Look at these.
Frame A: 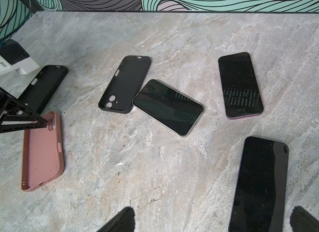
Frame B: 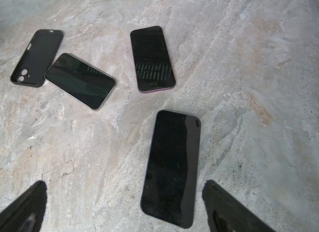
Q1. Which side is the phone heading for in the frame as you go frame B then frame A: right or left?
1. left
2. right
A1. 2.

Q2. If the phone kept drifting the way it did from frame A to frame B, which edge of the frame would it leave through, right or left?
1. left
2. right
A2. 1.

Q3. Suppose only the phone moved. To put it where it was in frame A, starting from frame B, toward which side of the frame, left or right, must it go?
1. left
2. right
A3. 2.

